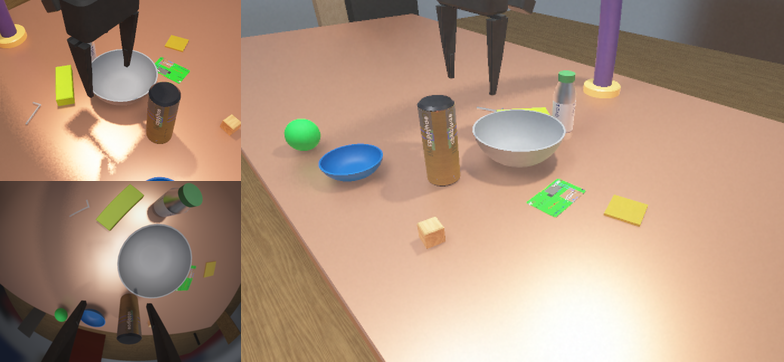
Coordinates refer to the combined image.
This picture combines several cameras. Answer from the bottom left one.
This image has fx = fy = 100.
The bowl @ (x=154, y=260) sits 22.6 centimetres from the camera.
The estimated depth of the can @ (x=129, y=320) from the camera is 18.6 centimetres.
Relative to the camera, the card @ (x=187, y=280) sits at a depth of 24.7 centimetres.
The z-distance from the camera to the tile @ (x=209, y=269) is 22.1 centimetres.
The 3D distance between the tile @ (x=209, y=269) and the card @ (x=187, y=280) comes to 9.2 centimetres.
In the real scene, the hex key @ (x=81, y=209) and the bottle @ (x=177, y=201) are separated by 19.6 centimetres, point to point.
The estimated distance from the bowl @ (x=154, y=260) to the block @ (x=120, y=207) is 14.5 centimetres.
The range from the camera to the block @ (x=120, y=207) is 16.1 centimetres.
